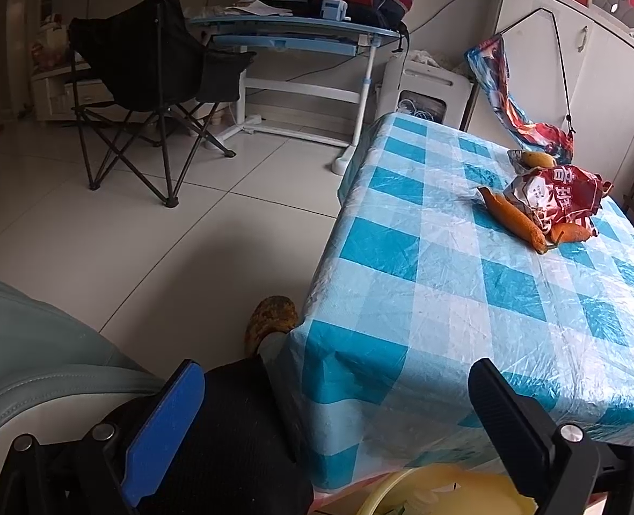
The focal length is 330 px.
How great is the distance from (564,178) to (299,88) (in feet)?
4.35

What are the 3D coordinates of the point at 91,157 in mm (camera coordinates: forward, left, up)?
(1211, 1040, 468)

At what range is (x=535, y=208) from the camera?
0.30 metres

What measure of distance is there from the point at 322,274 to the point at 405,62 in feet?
4.05

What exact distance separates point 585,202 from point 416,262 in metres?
0.26

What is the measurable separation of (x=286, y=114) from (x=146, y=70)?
953mm

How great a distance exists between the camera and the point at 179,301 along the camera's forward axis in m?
0.73

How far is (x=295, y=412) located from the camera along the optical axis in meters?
0.21

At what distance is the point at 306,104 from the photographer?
1543mm

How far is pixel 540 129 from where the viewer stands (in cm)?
103.5

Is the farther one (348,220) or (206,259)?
(206,259)

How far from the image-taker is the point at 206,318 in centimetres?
70.3

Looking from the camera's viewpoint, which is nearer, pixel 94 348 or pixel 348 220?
pixel 348 220

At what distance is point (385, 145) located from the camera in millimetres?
403

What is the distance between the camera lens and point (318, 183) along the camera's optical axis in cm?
120.2

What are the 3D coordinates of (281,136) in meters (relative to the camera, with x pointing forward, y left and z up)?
(1.510, 0.176, 0.583)

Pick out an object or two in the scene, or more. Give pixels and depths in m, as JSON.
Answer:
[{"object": "black folding chair", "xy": [144, 81], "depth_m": 0.761}, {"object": "blue desk", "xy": [294, 33], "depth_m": 1.017}, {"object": "bag", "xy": [560, 189], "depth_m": 0.303}]

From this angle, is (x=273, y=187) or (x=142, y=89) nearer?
(x=142, y=89)
